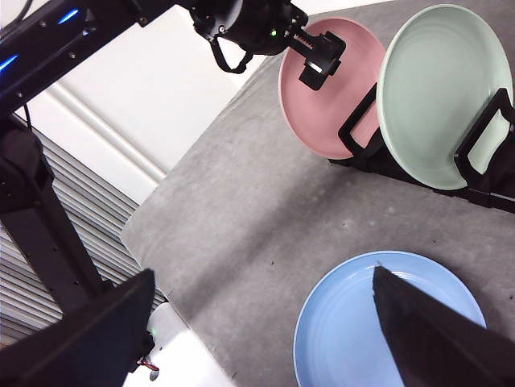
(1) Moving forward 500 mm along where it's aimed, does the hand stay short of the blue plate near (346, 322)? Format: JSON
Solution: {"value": false}
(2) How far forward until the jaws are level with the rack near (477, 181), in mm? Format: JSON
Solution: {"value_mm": 283}
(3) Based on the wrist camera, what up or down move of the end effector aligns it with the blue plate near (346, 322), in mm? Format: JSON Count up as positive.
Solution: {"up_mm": -222}
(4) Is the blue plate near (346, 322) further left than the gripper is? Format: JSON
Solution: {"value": false}
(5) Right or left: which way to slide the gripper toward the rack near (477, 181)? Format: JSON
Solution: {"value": "right"}
